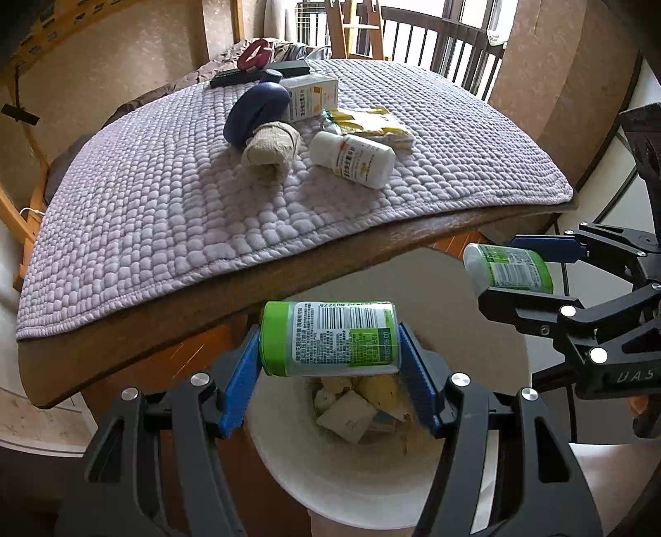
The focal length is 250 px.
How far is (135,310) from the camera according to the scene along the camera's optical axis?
12.0 centimetres

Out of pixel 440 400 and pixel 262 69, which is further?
pixel 262 69

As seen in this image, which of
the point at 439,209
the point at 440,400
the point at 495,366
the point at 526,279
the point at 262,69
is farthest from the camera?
the point at 262,69

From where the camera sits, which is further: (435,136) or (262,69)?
(262,69)

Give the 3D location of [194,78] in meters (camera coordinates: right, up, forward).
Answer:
(-0.907, 1.298, 1.177)

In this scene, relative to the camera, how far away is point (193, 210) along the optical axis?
15.2 centimetres

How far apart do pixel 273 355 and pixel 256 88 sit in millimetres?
180

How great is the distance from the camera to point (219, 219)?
148mm

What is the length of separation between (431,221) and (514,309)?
3.36 inches

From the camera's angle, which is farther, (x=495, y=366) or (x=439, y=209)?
(x=495, y=366)

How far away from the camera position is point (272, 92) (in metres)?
0.153

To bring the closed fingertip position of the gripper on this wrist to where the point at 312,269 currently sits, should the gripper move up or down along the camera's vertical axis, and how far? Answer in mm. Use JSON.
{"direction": "up", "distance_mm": 35}

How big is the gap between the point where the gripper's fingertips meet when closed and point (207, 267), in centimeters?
7.7

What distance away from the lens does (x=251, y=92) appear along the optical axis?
14.8cm

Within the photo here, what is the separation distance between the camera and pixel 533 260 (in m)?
0.116

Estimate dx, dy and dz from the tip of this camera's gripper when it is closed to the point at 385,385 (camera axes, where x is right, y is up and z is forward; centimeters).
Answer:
(7.8, -12.1, 18.5)

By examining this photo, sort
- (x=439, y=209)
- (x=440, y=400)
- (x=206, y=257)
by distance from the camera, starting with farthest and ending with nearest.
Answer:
(x=439, y=209) → (x=206, y=257) → (x=440, y=400)

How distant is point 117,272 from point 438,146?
28.5 centimetres

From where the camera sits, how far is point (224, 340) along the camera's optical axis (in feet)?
2.970

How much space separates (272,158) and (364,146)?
0.057 m

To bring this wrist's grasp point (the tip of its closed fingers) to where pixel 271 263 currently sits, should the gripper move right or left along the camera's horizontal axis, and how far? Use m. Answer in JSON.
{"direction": "left", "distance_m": 0.032}

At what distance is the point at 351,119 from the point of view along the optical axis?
185 mm

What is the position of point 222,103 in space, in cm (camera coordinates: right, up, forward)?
(-13.5, 21.2, 25.1)

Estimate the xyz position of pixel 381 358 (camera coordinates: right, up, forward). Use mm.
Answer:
(21, -35, 96)

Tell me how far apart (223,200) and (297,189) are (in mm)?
51

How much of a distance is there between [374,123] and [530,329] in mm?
188

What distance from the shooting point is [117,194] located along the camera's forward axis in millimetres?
165
